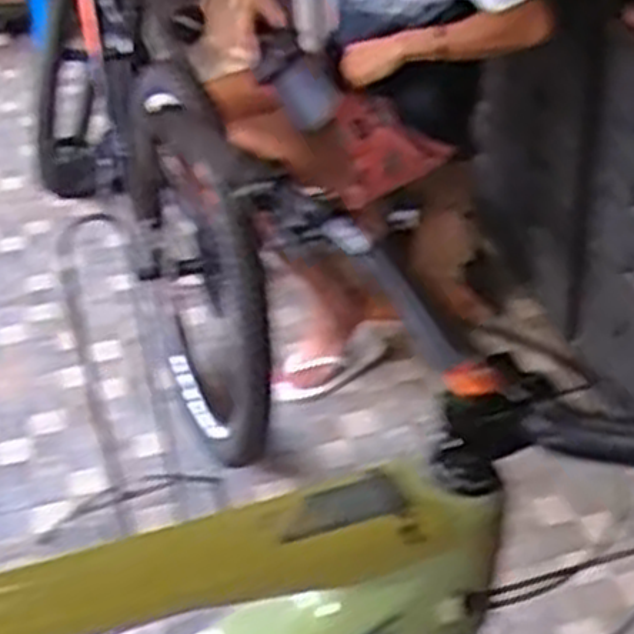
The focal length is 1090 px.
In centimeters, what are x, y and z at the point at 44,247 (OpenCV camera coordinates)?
(-62.2, -16.0, 255.1)

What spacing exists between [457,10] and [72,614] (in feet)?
5.123

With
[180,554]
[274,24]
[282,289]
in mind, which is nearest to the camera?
[180,554]

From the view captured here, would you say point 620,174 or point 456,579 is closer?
point 456,579

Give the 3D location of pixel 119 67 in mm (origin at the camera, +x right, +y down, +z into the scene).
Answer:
(-383, -484, 2127)

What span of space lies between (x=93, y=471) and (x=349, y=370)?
527 mm

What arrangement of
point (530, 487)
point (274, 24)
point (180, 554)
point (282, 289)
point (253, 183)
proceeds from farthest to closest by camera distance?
1. point (282, 289)
2. point (274, 24)
3. point (530, 487)
4. point (253, 183)
5. point (180, 554)

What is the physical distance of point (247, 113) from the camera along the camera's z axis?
6.564 feet

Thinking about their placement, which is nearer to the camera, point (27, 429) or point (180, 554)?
point (180, 554)

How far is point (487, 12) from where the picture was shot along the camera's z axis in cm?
176.2

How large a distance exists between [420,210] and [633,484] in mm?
773

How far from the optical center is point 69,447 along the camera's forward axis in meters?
2.105

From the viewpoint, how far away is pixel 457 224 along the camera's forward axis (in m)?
2.314

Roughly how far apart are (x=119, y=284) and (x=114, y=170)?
0.335 m

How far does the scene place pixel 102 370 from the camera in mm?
2267

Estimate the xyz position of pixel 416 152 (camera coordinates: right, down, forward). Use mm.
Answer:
(191, -318, 2082)

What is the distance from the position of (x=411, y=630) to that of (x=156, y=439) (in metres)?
1.457

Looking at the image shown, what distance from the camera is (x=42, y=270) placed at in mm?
2542

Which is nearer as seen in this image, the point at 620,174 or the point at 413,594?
the point at 413,594

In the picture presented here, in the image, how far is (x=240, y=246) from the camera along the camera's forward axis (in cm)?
163.9

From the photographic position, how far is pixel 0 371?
228.9 cm

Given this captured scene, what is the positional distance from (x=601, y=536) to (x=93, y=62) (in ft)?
5.655

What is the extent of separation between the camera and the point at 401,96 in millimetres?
1978
